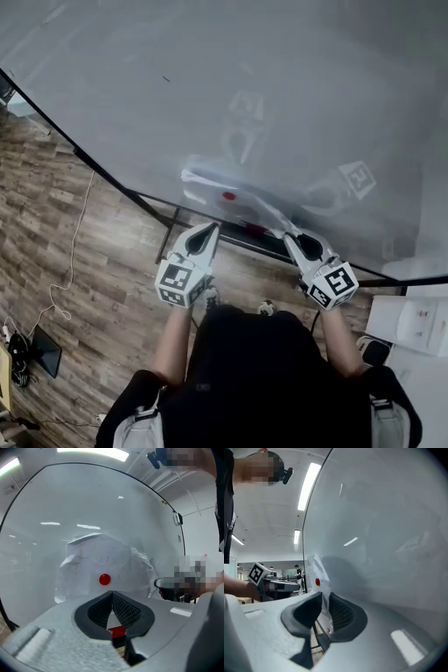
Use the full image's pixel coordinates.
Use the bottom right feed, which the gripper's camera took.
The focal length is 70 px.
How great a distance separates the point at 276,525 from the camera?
2.47m

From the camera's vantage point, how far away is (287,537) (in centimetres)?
371.4

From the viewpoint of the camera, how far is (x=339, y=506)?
11.1cm

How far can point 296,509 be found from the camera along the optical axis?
210.9cm

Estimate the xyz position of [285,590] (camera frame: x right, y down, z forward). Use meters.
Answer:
(-0.164, 0.103, 0.169)

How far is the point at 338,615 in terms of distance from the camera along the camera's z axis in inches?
2.90

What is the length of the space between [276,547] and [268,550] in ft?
1.99

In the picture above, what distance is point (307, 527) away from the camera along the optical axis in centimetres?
45.9

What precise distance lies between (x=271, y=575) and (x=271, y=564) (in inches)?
243.08

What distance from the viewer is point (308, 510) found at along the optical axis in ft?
1.42

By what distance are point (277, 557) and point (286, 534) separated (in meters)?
1.67

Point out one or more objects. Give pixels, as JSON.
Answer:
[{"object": "paper", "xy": [315, 568]}]

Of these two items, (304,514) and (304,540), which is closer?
(304,540)

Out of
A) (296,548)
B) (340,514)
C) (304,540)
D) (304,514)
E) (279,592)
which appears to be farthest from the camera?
(296,548)

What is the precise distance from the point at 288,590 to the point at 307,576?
1.374 ft

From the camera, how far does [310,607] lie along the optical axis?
2.71 inches

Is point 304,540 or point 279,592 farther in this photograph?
point 304,540

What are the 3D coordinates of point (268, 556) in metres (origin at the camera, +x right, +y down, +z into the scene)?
(-4.463, -0.218, 3.056)
